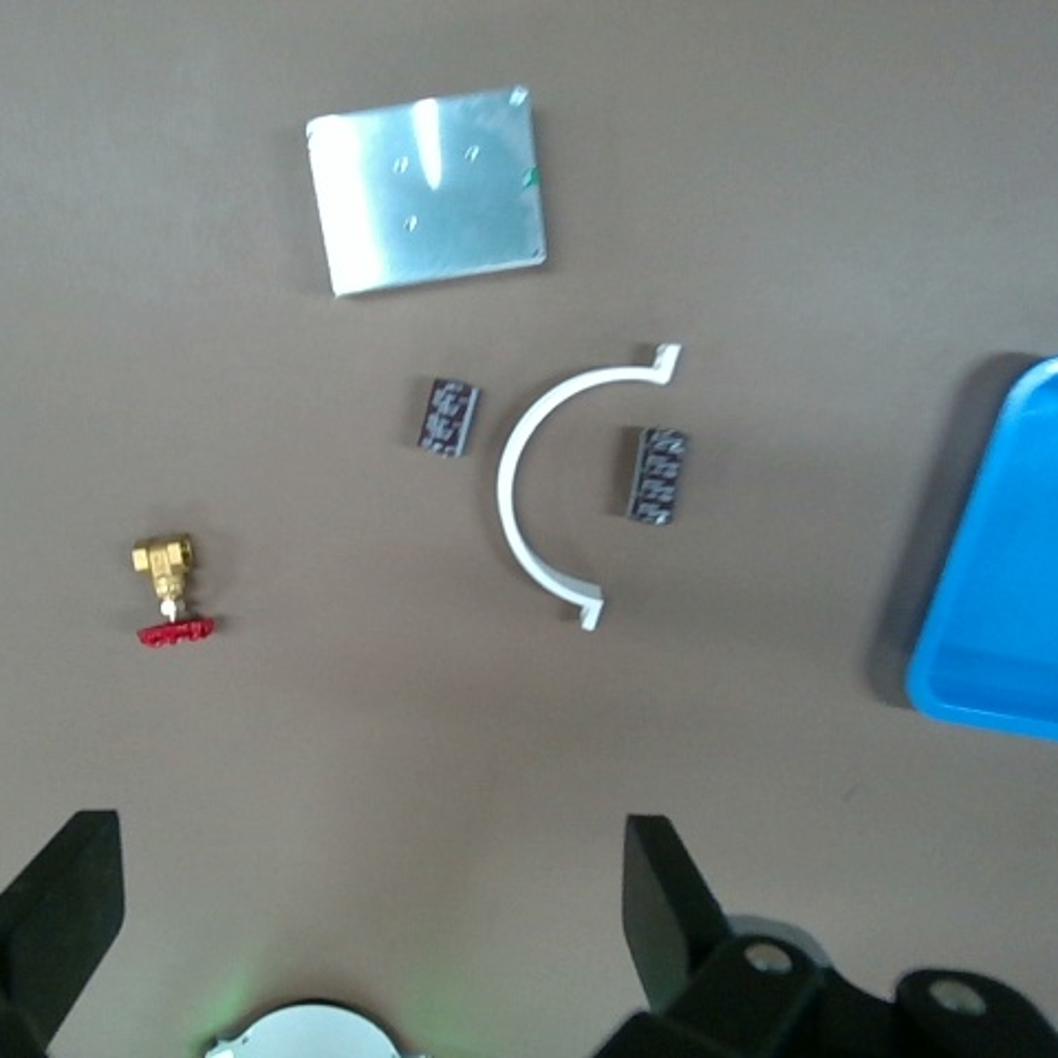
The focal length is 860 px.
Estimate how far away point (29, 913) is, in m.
0.118
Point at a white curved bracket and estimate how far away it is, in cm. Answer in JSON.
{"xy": [563, 585], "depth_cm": 58.9}
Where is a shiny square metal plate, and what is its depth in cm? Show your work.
Pixel: (430, 181)
Edge pixels: (320, 206), (538, 173)
Apparent size = √((538 − 320)² + (206 − 173)²) = 220 px
Real size ≈ 13.1 cm
Distance = focal length × real size ÷ apparent size = 860 × 13.1 ÷ 220 = 51.2 cm
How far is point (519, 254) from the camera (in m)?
0.517
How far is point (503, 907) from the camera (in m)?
0.686
